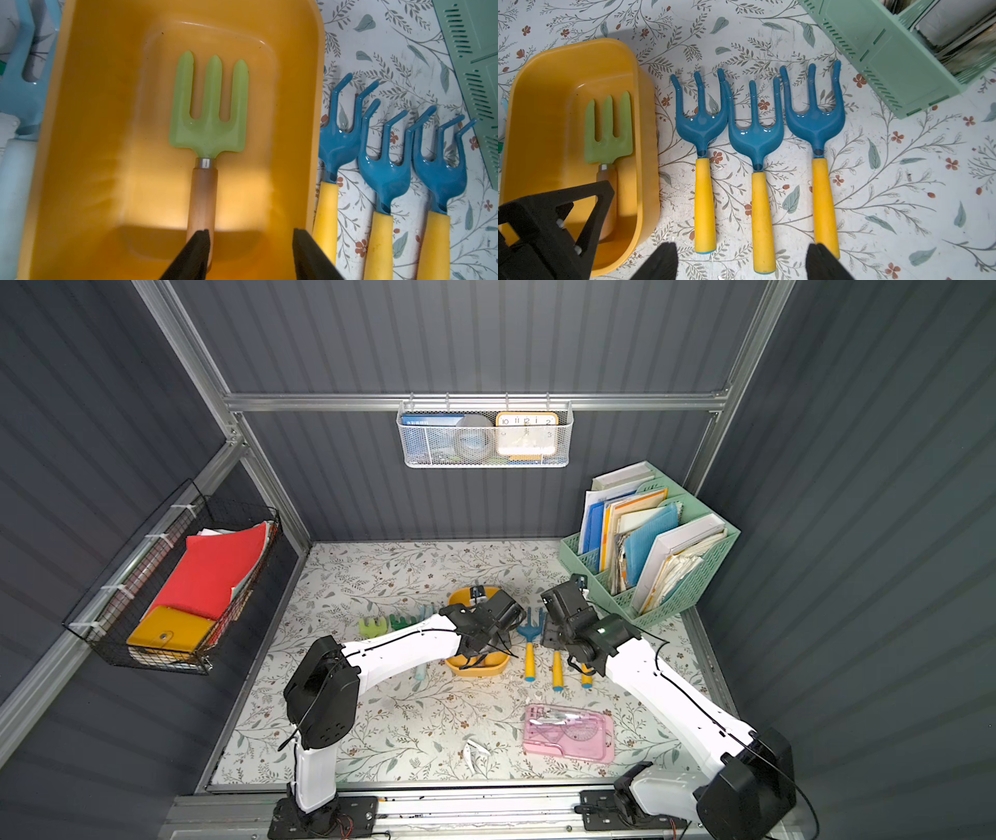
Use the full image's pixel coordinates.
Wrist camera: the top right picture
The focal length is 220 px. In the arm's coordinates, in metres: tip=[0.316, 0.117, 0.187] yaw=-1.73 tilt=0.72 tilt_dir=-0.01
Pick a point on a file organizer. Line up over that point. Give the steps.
File organizer: at (862, 26)
Spot straight below the gripper: (763, 215)
Gap right in the picture ≈ 0.114 m
Gap up in the picture ≈ 0.193 m
Picture right, in the arm's axes = (cos(yaw), sin(yaw)) = (cos(-1.73), sin(-1.73)) = (-0.159, -0.987)
Picture up, in the arm's axes = (-sin(yaw), cos(yaw)) = (0.987, -0.159)
Move = gap right * picture right + gap up * picture up = 0.114 * (-0.159, -0.987) + 0.193 * (0.987, -0.159) = (0.172, -0.143) m
Goal = tip + move = (0.316, 0.117) + (0.172, -0.143) = (0.488, -0.026) m
Length of the move = sqrt(0.172^2 + (-0.143)^2) = 0.224 m
Lined up already (within 0.02 m)? 0.224 >= 0.02, so no
